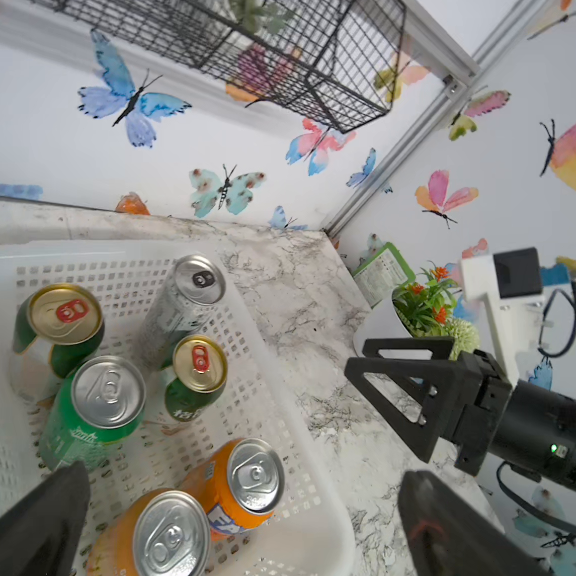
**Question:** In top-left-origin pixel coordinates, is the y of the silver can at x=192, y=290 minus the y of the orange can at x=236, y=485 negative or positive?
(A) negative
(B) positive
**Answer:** (A) negative

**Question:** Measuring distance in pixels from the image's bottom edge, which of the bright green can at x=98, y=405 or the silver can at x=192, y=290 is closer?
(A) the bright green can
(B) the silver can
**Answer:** (A) the bright green can

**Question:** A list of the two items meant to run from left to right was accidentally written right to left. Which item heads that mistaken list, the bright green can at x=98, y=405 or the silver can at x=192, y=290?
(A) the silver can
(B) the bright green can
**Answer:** (A) the silver can

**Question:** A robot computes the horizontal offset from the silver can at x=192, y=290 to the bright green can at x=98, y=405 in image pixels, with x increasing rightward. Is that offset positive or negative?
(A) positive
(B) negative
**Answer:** (B) negative

